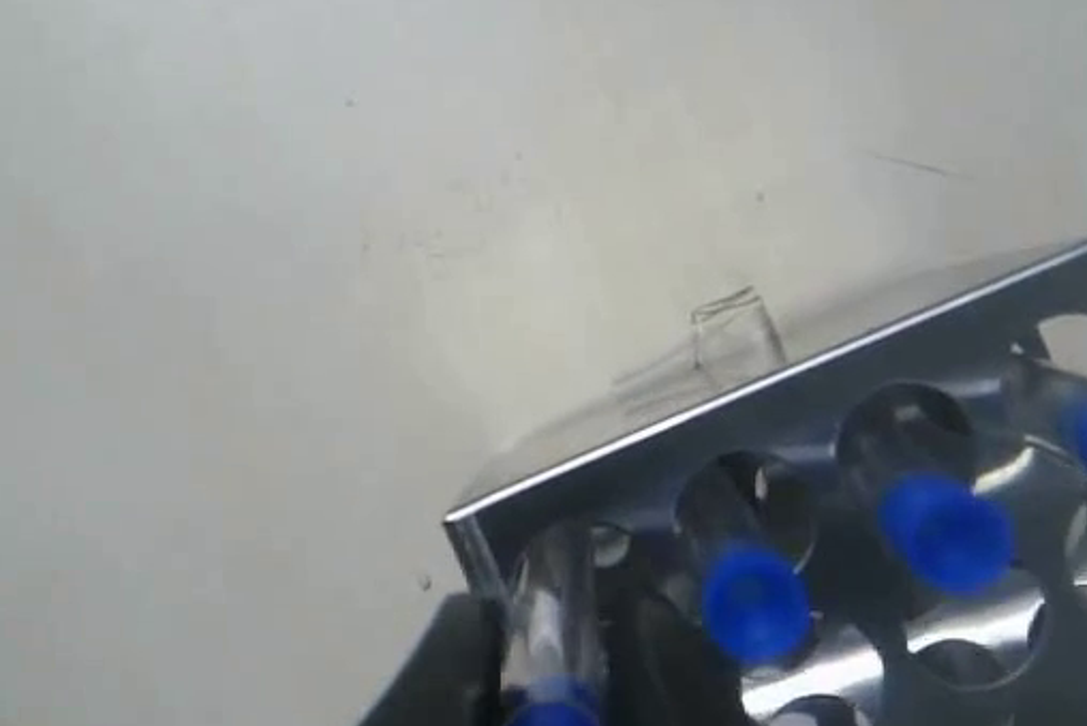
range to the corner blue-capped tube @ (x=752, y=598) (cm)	12
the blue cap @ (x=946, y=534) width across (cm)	1
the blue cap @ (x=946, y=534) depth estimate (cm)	12
